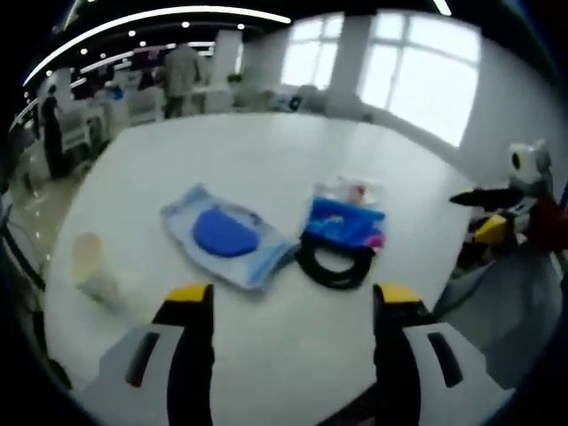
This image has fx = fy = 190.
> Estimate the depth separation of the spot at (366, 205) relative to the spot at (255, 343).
Roughly 247mm.
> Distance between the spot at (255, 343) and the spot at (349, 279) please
Roughly 143mm.
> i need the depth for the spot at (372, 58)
Roughly 1931mm.
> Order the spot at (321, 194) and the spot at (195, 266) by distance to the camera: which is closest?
The spot at (195, 266).
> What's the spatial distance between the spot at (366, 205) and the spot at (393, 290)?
Roughly 342mm.
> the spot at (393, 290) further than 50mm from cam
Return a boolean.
True
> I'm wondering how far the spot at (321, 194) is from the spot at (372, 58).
Roughly 2912mm.
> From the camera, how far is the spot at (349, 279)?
Roughly 230mm.
